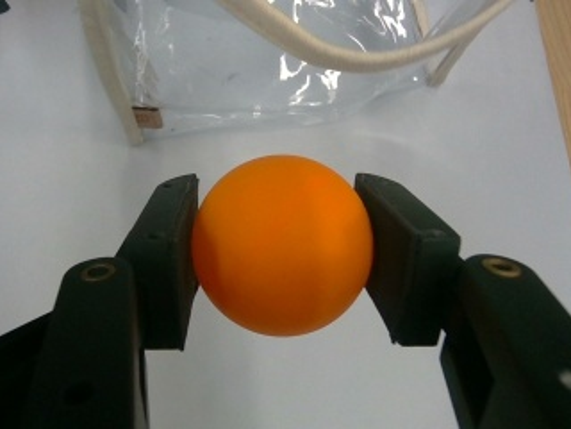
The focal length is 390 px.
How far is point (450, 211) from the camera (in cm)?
30.0
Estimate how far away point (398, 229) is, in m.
0.082
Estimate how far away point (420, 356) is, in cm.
29.3
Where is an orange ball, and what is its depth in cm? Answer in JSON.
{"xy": [281, 243], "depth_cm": 8.4}
